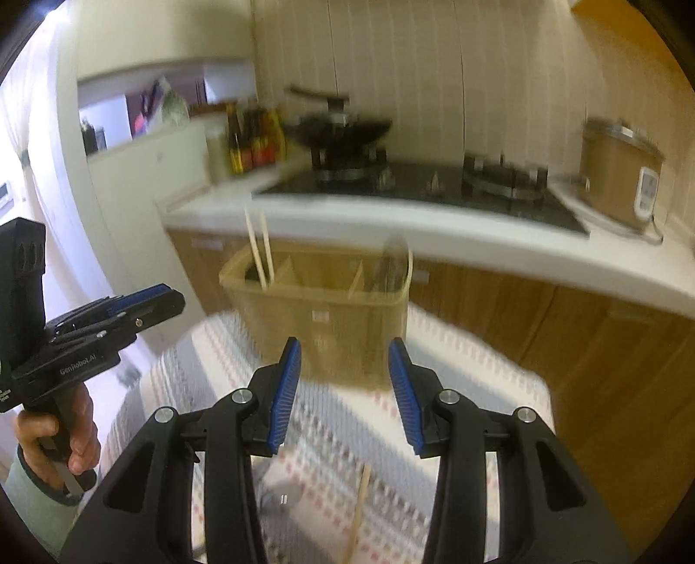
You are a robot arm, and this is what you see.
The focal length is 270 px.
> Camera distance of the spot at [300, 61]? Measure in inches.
29.9 in
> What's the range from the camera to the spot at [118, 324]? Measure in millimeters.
117 mm
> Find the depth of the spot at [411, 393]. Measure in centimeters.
8.3 cm
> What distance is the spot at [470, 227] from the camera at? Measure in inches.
14.3 in
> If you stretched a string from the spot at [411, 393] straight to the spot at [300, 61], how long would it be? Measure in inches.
44.6 in
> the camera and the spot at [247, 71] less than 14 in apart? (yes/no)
no
